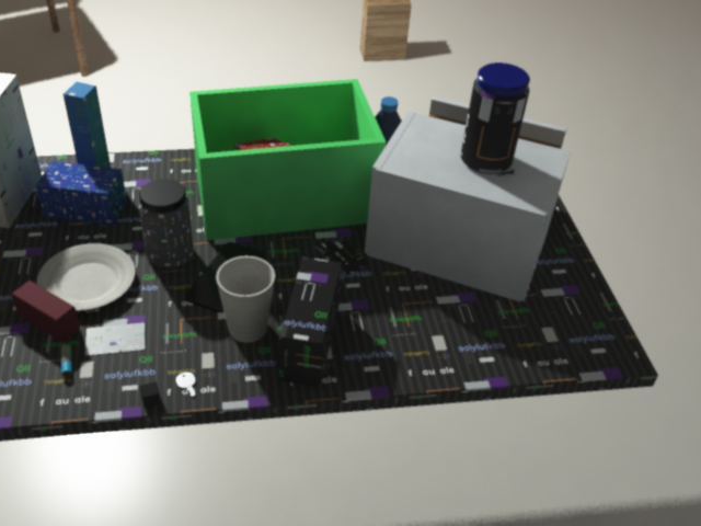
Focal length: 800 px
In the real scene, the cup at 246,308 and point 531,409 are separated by 1.01 meters, point to point.
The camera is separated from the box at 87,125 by 1.36 meters.
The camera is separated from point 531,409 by 1.92 meters.
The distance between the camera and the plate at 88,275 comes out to 1.27 meters.
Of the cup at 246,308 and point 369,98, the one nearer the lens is the cup at 246,308.
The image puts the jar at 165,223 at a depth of 1.23 meters.
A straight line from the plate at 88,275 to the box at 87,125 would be 0.27 meters long.
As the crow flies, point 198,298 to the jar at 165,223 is 0.13 meters.
